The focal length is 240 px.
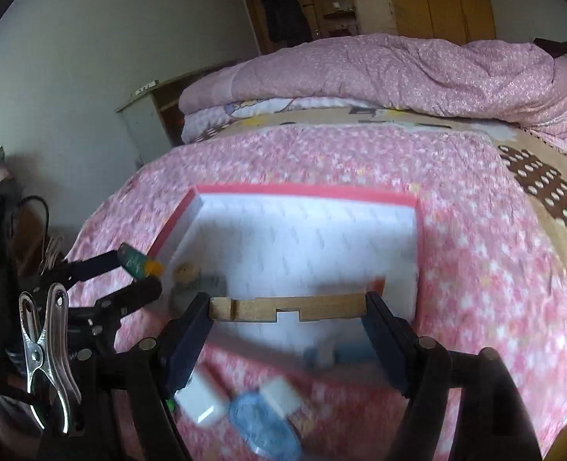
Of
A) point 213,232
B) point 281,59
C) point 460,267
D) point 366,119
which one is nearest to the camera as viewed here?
point 460,267

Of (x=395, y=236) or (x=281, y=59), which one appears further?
(x=281, y=59)

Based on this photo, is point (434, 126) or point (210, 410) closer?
point (210, 410)

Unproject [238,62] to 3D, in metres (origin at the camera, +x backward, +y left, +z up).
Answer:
(-1.851, 0.443, 1.606)

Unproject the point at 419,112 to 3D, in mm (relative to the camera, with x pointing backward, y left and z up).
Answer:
(-512, -363, 318)

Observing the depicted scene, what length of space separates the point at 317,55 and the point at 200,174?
53.3 cm

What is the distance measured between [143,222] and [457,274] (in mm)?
430

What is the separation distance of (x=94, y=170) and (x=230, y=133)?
3.769 feet

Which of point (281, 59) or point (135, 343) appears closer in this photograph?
point (135, 343)

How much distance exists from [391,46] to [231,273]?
0.76 m

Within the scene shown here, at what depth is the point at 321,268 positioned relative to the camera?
0.22 meters

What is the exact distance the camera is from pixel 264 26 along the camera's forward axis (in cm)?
239.8

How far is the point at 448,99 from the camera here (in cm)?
41.5

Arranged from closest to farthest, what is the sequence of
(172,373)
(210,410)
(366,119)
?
(172,373) < (210,410) < (366,119)

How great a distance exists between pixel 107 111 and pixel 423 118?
171.6cm

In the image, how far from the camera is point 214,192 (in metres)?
0.30

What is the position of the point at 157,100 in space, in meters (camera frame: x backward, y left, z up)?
(-1.145, 0.766, 0.781)

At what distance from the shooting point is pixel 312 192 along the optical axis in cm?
25.0

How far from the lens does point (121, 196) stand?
0.47 metres

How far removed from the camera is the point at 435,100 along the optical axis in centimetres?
43.8

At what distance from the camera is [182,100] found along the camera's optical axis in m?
0.81

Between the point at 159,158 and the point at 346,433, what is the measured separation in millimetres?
687

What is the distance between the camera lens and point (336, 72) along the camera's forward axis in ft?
1.83
